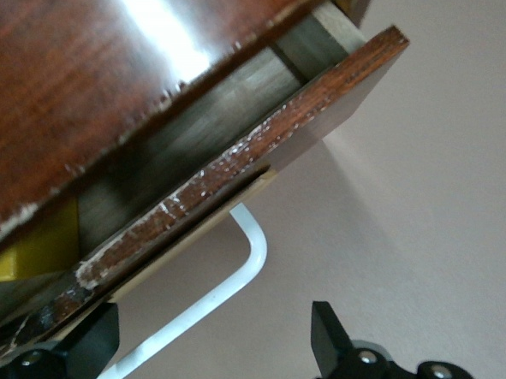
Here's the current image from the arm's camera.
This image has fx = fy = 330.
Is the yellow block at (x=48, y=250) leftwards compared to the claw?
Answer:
Yes
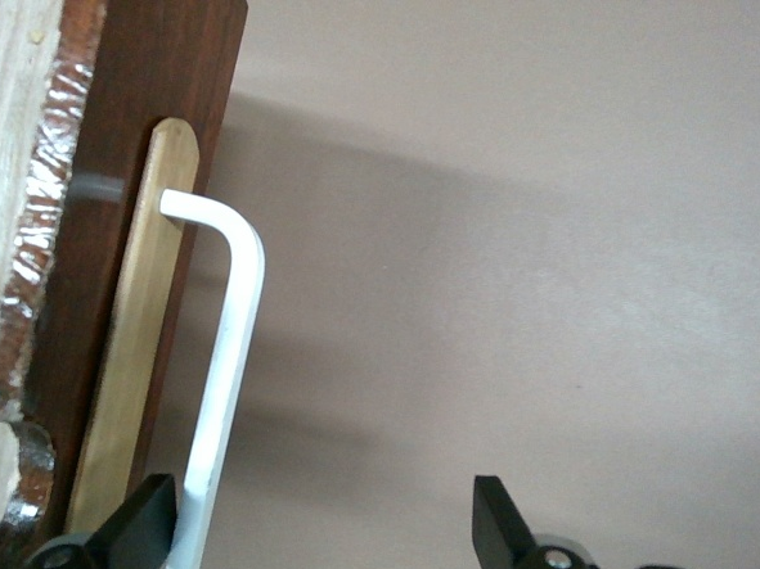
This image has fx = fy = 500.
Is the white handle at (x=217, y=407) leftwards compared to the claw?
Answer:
Yes
